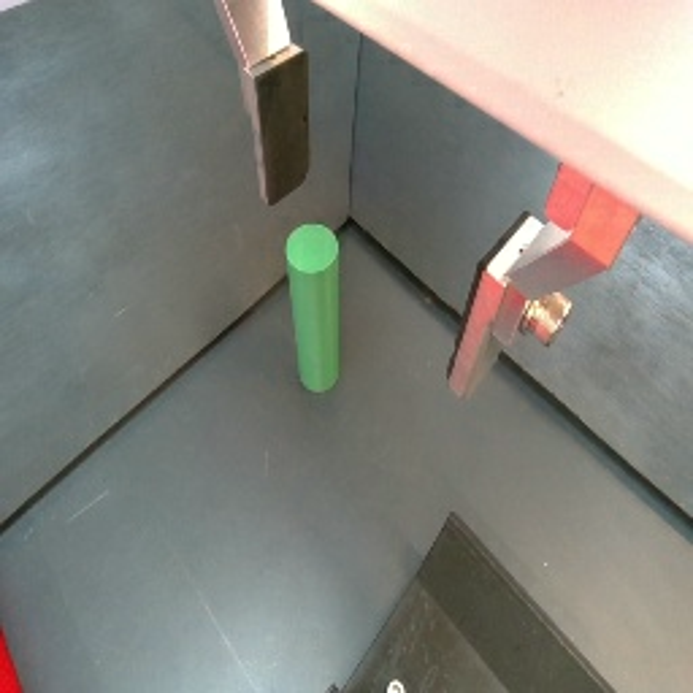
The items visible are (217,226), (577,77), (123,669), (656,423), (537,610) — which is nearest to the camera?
(577,77)

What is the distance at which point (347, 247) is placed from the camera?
1.321 ft

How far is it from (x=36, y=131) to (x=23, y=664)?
25.1 centimetres

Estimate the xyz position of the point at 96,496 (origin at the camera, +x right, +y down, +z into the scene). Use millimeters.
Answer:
(-170, 77, 294)

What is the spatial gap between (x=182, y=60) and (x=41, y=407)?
21.6cm

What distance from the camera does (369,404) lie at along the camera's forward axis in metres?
0.326

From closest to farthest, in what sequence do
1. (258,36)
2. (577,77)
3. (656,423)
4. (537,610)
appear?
1. (577,77)
2. (258,36)
3. (537,610)
4. (656,423)

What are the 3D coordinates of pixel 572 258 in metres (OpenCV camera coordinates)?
(0.050, -0.015, 0.090)

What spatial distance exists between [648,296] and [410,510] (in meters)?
0.195

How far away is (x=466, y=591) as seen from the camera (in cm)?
24.5

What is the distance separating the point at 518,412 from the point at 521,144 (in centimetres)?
15.6

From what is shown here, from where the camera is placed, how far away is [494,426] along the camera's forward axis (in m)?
0.316

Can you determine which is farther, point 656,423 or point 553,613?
point 656,423

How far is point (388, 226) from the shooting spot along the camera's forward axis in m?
0.385

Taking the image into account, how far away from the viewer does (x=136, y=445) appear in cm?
31.2

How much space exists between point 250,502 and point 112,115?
0.749 ft

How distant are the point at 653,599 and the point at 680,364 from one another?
0.375 ft

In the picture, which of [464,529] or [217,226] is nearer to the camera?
[464,529]

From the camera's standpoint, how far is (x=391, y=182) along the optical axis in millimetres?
385

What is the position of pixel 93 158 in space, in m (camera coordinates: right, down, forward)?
(-0.172, -0.101, 0.295)

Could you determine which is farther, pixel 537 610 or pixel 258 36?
pixel 537 610

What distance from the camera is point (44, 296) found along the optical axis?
0.935 ft

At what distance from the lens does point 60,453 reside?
0.963 ft
